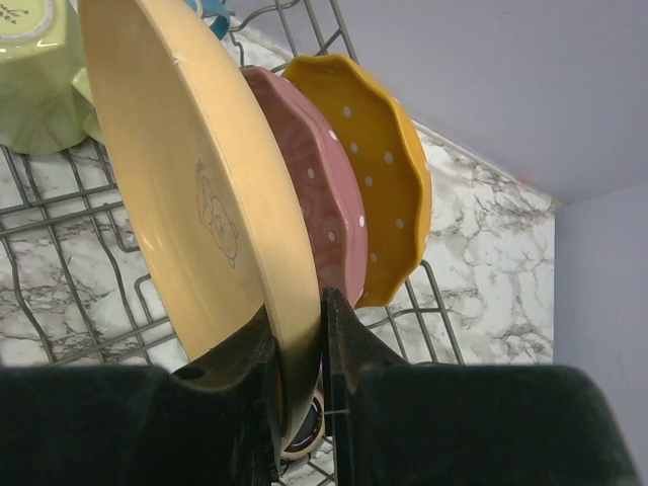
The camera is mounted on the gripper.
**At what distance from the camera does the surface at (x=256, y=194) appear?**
9.3 cm

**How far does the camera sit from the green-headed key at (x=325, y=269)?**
not in view

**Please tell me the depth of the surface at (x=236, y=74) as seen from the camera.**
10.0 cm

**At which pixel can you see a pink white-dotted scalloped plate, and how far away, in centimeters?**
(x=316, y=208), 24.0 cm

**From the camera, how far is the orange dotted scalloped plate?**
27.2 cm

